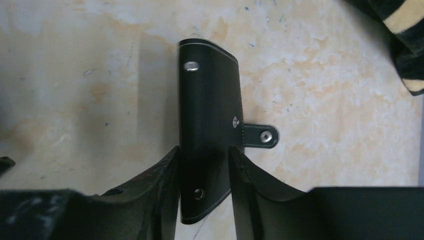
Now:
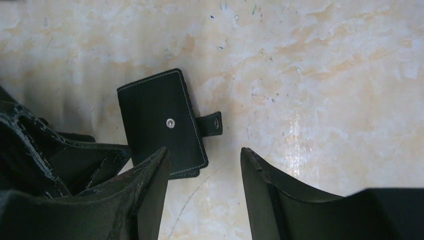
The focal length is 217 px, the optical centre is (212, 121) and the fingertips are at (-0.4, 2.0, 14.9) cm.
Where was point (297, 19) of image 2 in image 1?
[308, 40]
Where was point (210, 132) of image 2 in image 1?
[254, 143]
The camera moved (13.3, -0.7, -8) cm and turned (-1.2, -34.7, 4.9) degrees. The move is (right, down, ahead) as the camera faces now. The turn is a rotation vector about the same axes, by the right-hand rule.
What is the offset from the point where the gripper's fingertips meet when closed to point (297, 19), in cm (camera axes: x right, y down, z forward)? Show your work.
Match in image 1: (308, 40)
Lens distortion: small
Corrected for the turn = (308, 40) rotated by (1.2, 34.7, -4.9) degrees = (552, -49)
Parallax in x = 552 - 297 = 255 px
Pixels from centre = 552 - 212 = 340 px
Depth = (focal length · move right - pixels from centre · move ahead) / parallax = (217 · 13.3 - 340 · (-8)) / 255 = (2886.1 - (-2720)) / 255 = 5606.1 / 255 = 22.0 cm
Right of the camera ≈ 8.7 cm
Down from the camera ≈ -10.5 cm
From the fingertips = (right, down, depth) - fingertips = (8.7, -10.5, 22.0) - (-0.4, 2.0, 14.9) = (9.1, -12.5, 7.1) cm
Between the fingers? no
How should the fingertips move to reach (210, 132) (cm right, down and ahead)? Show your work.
Match in image 1: (254, 143)
Lens distortion: small
Corrected for the turn = (254, 143) rotated by (1.2, 34.7, -4.9) degrees = (436, 134)
Parallax in x = 436 - 210 = 226 px
Pixels from centre = 436 - 212 = 224 px
Depth = (focal length · move right - pixels from centre · move ahead) / parallax = (217 · 13.3 - 224 · (-8)) / 226 = (2886.1 - (-1792)) / 226 = 4678.1 / 226 = 20.7 cm
Right of the camera = (x - centre x) · depth / focal length = (210 - 212) · 20.7 / 217 = -0.2 cm
Down from the camera = (y - centre y) · depth / focal length = (132 - 121) · 20.7 / 217 = 1.0 cm
From the fingertips = (right, down, depth) - fingertips = (-0.2, 1.0, 20.7) - (-0.4, 2.0, 14.9) = (0.2, -1.0, 5.8) cm
Between the fingers? no
